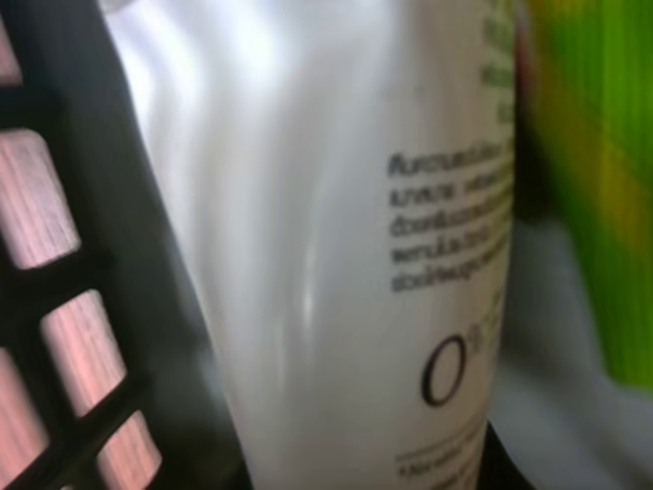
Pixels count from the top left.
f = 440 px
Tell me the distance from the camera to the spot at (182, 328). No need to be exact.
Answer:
about 13 cm
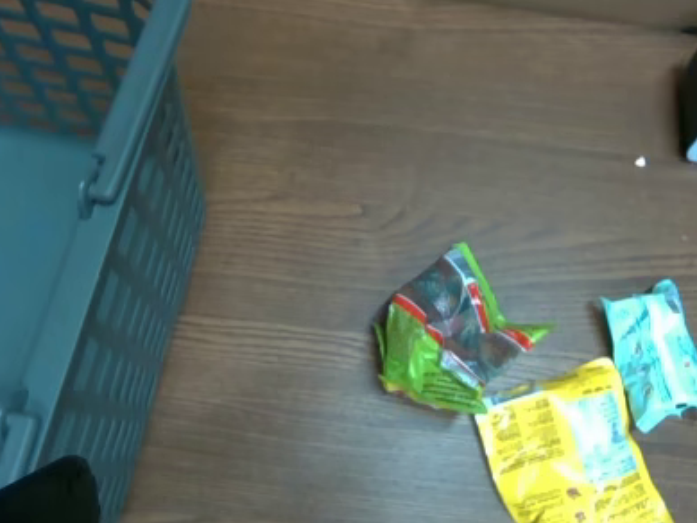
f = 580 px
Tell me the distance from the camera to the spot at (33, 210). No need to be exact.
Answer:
about 53 cm
